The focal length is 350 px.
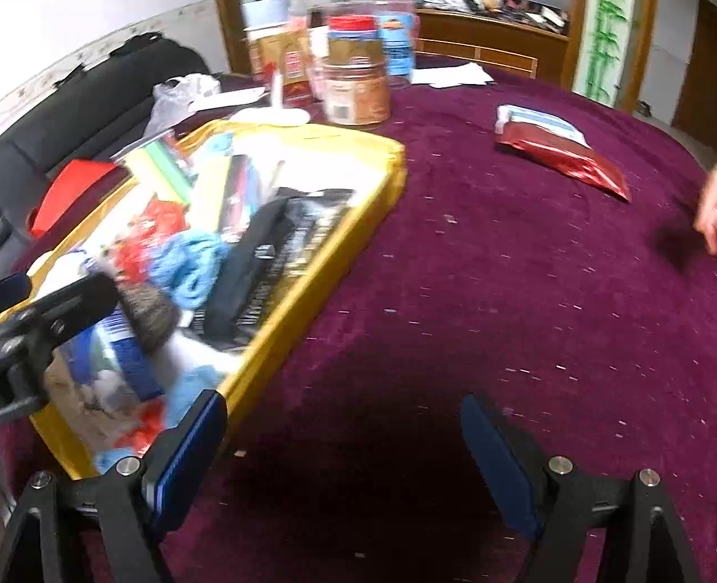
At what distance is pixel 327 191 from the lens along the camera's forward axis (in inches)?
8.98

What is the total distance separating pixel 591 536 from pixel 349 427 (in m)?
0.15

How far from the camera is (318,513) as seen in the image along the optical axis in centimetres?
14.0

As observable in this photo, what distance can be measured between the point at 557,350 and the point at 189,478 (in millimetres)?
208

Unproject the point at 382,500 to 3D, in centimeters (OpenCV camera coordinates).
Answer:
(1.3, 10.0, 14.4)

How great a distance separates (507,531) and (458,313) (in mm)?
134

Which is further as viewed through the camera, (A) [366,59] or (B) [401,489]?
(A) [366,59]

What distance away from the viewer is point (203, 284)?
0.19 metres

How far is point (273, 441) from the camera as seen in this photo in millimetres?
163

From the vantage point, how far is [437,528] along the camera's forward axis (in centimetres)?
13.3

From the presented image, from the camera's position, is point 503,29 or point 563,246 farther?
point 503,29

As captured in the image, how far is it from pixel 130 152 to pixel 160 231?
130 mm

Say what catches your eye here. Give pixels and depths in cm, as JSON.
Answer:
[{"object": "gold-rimmed box", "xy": [346, 235], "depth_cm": 20.4}, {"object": "blue-white packet", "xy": [542, 121], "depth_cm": 37.7}]

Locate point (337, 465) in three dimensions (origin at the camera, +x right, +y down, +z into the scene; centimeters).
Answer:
(-1.0, 8.6, 15.6)

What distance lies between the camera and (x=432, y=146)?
34.6cm

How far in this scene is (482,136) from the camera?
367 millimetres

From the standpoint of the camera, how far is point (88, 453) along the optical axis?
0.14 metres

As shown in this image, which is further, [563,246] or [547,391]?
[563,246]
